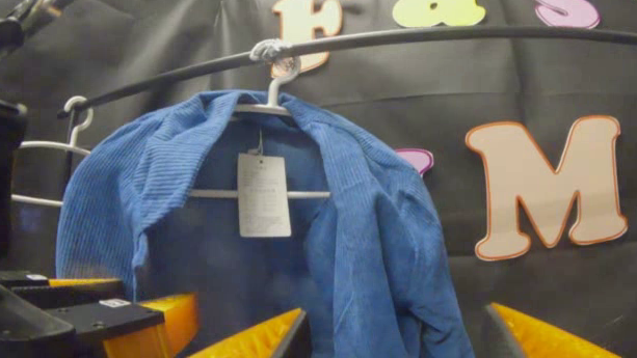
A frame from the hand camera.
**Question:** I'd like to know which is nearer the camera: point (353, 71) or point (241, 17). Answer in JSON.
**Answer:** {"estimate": "point (353, 71)"}

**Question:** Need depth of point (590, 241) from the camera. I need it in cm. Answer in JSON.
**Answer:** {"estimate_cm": 48.2}

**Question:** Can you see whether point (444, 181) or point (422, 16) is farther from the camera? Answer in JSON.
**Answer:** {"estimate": "point (422, 16)"}

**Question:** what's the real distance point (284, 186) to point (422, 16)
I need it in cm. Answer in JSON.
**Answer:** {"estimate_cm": 67.7}

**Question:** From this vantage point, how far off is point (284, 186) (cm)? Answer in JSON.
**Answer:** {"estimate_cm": 31.8}

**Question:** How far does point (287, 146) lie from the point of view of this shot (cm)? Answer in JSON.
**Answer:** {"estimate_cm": 34.0}

